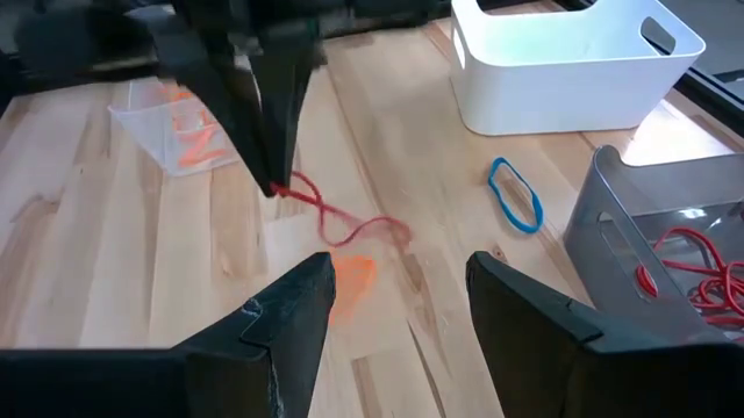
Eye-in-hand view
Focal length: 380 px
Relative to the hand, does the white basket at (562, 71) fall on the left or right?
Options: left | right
right

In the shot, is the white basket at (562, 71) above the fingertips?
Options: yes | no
yes

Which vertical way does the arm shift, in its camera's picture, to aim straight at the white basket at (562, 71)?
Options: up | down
up

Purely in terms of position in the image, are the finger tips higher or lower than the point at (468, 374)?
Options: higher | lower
higher

